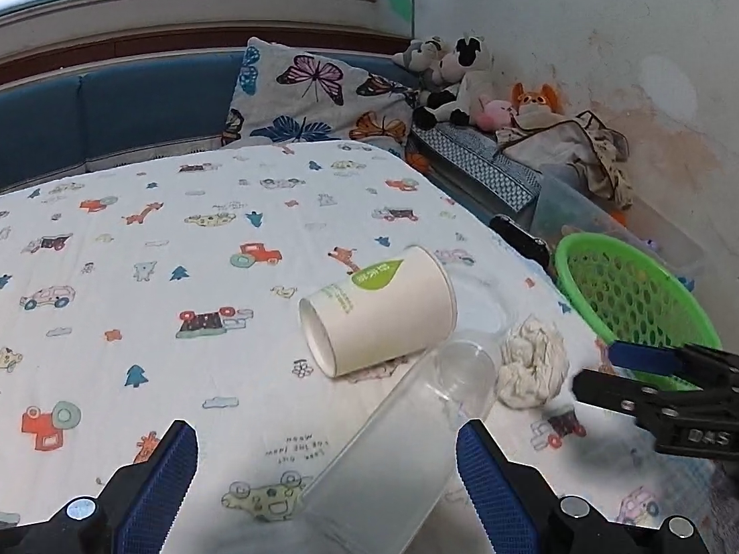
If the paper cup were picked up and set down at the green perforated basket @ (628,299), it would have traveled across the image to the right.
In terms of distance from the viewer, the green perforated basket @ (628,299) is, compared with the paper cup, farther.
